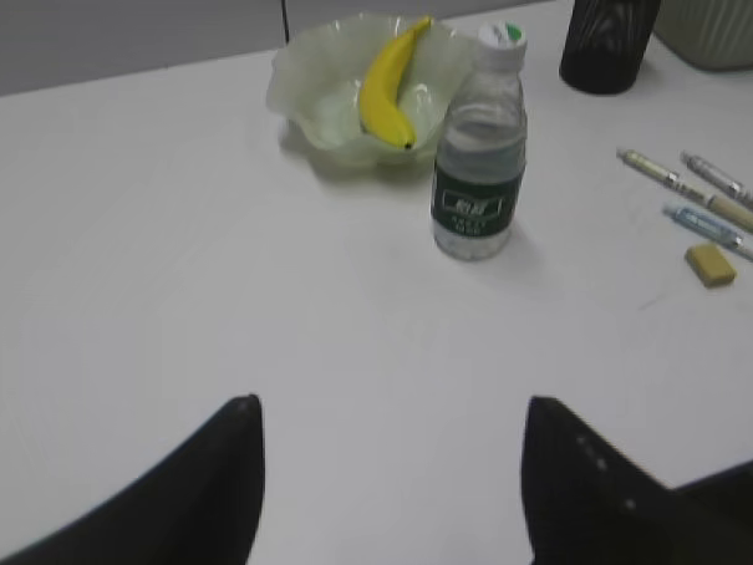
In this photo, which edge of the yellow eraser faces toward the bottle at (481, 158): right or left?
Left
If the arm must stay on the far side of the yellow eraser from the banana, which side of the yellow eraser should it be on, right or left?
Right
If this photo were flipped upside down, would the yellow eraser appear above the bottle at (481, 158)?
Yes
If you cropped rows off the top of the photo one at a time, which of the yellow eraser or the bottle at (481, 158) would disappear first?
The bottle
